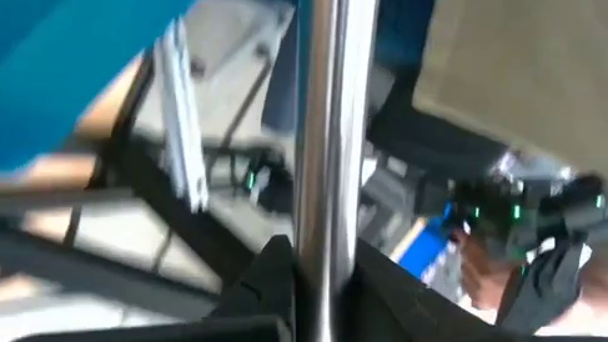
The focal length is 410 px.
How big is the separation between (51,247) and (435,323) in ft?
0.64

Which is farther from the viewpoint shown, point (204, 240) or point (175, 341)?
point (204, 240)

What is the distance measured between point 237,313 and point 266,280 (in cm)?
1.3

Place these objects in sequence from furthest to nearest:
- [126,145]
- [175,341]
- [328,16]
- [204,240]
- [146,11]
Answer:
1. [126,145]
2. [204,240]
3. [146,11]
4. [328,16]
5. [175,341]

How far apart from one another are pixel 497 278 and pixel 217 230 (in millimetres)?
326

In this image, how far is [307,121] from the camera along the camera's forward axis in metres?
0.07

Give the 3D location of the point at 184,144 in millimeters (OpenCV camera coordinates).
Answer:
(-93, -21, 313)

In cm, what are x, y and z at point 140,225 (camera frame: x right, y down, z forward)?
(-12.7, 4.2, 30.9)

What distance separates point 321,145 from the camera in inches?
2.87

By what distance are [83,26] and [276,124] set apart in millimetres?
1029

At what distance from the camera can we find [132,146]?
32.8cm

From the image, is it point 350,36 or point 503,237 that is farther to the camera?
point 503,237

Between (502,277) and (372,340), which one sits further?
(502,277)

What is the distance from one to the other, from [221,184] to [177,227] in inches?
8.98

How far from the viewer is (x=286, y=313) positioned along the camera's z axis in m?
0.06

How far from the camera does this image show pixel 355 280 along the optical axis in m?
0.08

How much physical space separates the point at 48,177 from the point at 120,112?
0.249ft

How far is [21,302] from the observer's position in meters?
0.36

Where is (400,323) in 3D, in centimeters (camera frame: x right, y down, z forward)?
(1.5, 2.3, 6.1)

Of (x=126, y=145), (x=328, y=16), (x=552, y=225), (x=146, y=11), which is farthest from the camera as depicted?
(x=552, y=225)

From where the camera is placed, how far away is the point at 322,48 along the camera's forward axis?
0.07m

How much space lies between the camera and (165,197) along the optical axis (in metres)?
0.30

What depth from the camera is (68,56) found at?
231mm
